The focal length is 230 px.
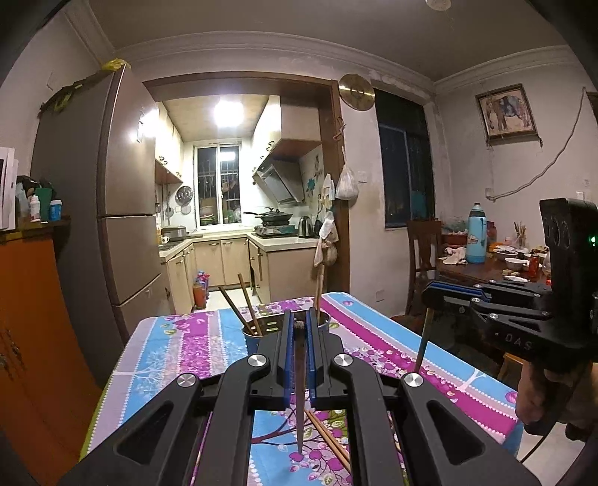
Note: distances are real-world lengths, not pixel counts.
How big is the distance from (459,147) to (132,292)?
2.866 metres

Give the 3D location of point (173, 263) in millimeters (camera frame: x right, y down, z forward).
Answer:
(-1054, 71, 1751)

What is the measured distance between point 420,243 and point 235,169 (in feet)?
9.719

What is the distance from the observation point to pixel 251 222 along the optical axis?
11.744ft

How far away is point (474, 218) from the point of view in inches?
40.55

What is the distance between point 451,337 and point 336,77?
2.296 m

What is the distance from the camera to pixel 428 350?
44.9 centimetres

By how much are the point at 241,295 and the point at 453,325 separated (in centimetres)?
248.6

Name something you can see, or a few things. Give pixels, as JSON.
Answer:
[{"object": "dark brown wooden chopstick", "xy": [300, 393]}]

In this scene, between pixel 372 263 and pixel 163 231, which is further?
pixel 163 231

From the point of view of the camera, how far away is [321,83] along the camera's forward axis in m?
1.414

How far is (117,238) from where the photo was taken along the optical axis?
70.6 centimetres

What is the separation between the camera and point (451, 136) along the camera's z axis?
71.12 inches

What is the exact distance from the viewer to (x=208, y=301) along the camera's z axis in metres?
2.777

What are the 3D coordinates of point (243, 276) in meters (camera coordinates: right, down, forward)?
(-0.772, 0.306, 3.213)

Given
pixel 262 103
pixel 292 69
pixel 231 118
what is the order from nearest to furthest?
1. pixel 292 69
2. pixel 262 103
3. pixel 231 118

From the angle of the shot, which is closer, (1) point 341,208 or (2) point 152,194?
(2) point 152,194

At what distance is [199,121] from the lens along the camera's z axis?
2.381 m
